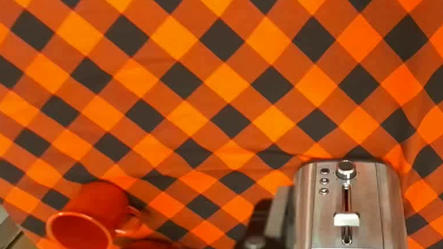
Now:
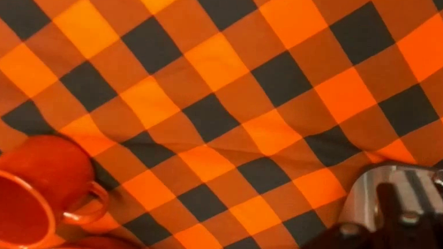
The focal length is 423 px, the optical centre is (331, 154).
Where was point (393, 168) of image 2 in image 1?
[311, 166]
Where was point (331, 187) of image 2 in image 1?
[283, 181]
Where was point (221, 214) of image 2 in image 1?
[217, 211]
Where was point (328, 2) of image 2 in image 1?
[245, 71]
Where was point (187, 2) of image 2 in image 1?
[159, 86]
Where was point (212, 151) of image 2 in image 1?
[200, 173]
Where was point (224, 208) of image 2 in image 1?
[218, 207]
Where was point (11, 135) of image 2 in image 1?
[71, 186]
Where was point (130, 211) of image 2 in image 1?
[158, 220]
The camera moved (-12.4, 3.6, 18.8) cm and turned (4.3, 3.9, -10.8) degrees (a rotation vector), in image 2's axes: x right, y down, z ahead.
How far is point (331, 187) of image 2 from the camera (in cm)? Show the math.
Match in image 1: (283, 181)
Lens distortion: small
With the camera's turn undone = (283, 181) rotated by (-4.3, -3.9, 10.8) degrees = (246, 201)
Parallax in x = 246 - 331 = -85 px
Pixels from centre = 246 - 331 = -85 px
Depth = (focal length * move right - pixels from centre * move ahead) / parallax = (423 * (-12.4) - (-85) * 18.8) / (-85) = (-5245.2 - (-1598)) / (-85) = -3647.2 / (-85) = 42.9 cm
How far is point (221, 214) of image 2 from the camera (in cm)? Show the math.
Match in image 1: (217, 211)
Lens distortion: small
With the camera's turn undone = (217, 211) rotated by (-4.3, -3.9, 10.8) degrees = (172, 219)
Parallax in x = 172 - 221 = -49 px
Pixels from centre = 172 - 331 = -159 px
Depth = (focal length * move right - pixels from centre * move ahead) / parallax = (423 * (-12.4) - (-159) * 18.8) / (-49) = (-5245.2 - (-2989.2)) / (-49) = -2256 / (-49) = 46.0 cm
